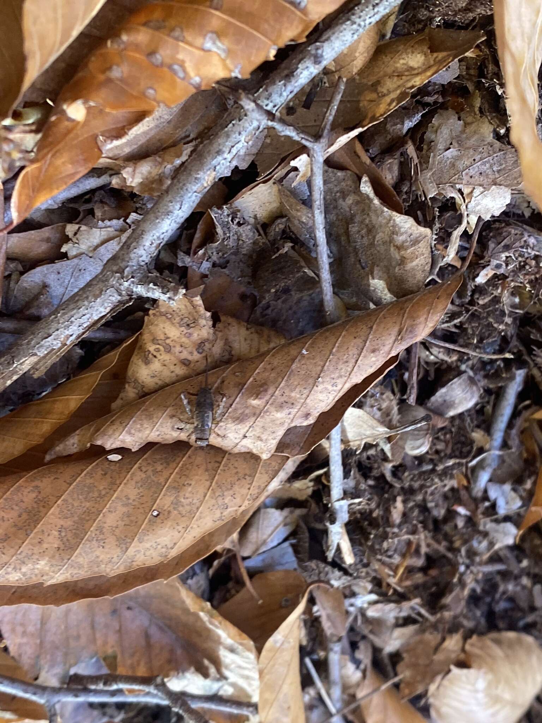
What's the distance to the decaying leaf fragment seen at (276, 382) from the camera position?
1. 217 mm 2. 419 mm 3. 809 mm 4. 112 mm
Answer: 4
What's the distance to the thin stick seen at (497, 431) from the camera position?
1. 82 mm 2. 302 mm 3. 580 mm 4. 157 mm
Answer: 4
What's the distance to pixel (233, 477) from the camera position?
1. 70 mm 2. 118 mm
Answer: 2
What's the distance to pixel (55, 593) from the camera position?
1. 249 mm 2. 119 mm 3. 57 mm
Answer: 2
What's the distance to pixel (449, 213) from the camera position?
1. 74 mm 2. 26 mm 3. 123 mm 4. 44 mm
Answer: 3
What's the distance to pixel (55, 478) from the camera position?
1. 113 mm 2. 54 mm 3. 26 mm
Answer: 1
